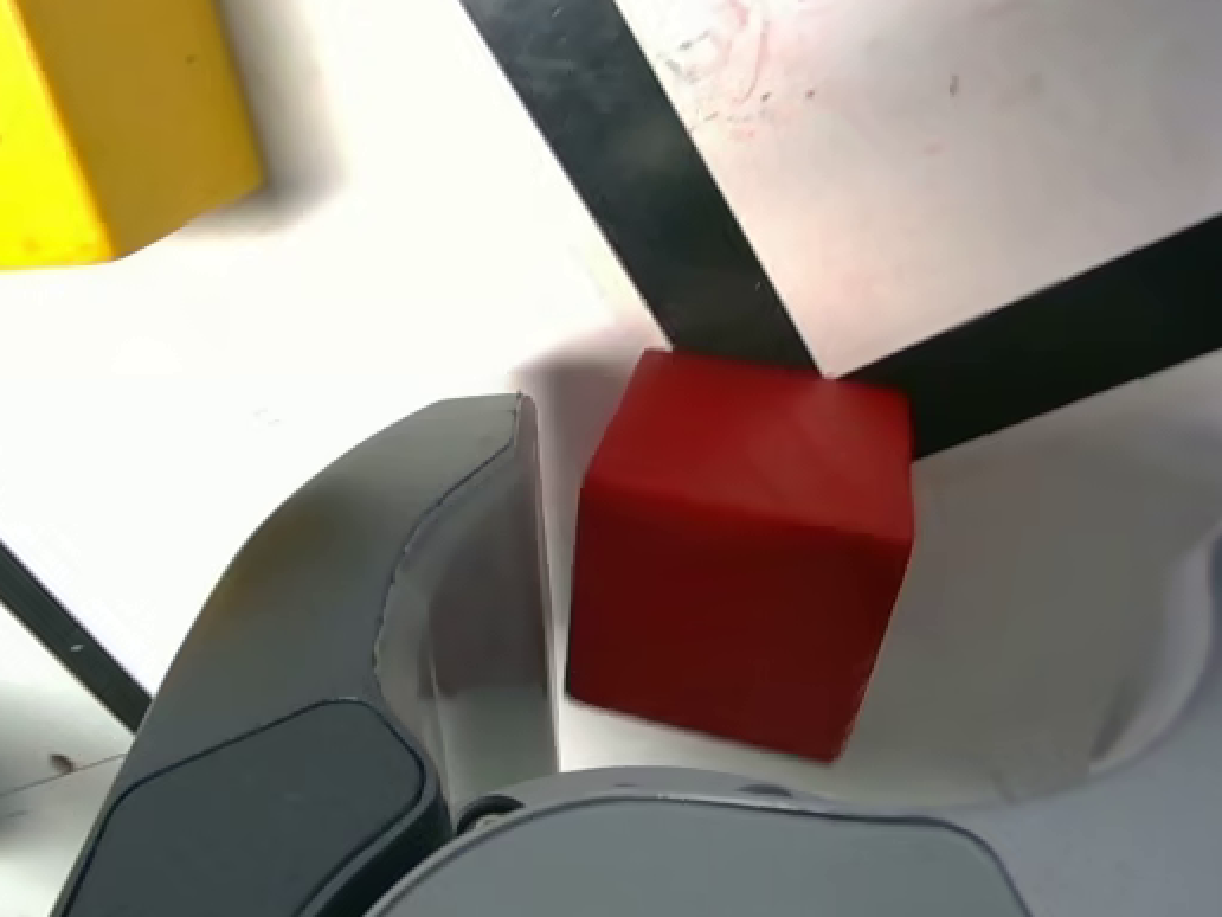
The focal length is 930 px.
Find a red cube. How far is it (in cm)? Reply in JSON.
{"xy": [740, 546], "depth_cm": 10.7}
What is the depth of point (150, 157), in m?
0.123
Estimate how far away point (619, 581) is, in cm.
11.5
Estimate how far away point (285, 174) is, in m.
0.148
